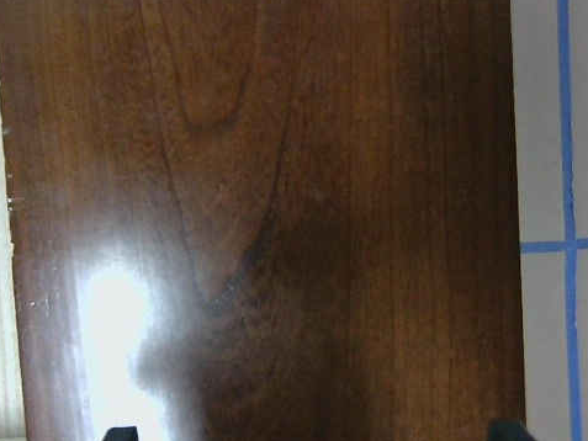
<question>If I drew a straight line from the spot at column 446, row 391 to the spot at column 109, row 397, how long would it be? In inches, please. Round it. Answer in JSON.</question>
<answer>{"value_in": 7}</answer>
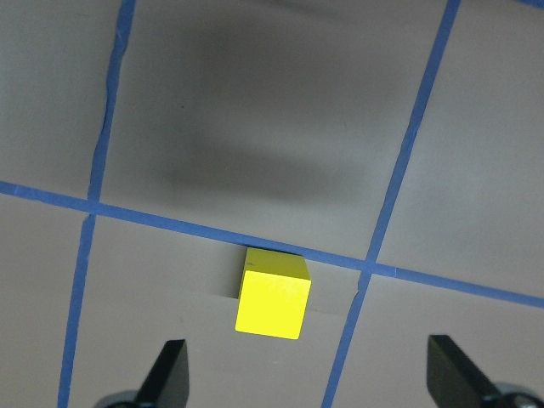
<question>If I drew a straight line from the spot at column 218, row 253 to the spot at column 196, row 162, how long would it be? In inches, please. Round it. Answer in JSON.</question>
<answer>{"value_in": 3}</answer>
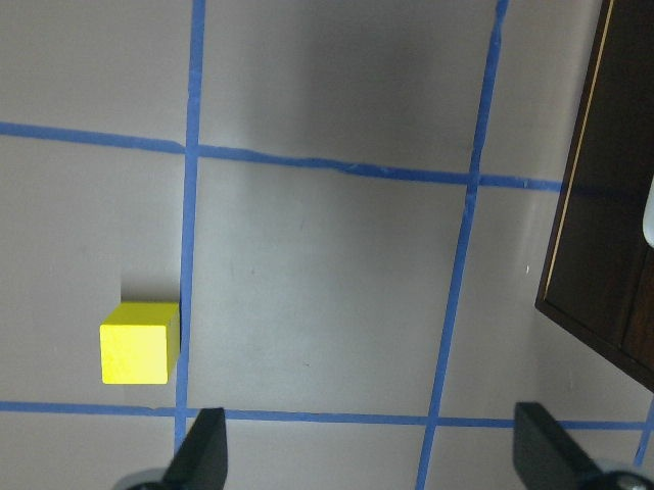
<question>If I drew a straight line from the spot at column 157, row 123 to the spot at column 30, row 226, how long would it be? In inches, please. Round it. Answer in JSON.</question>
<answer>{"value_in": 5}</answer>
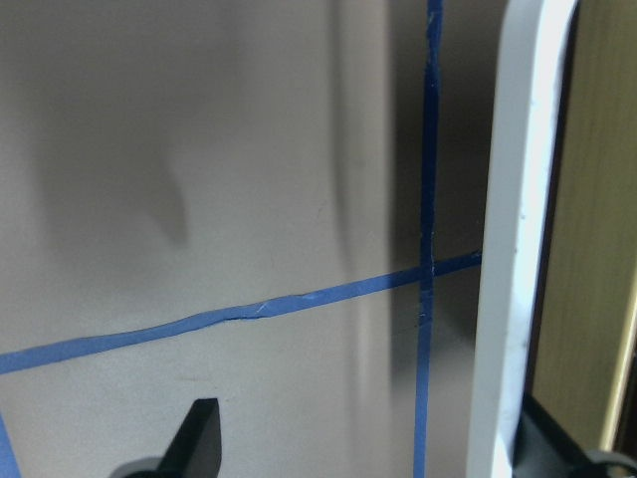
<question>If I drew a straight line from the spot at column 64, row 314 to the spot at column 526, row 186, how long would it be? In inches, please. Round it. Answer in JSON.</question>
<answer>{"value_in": 8}</answer>
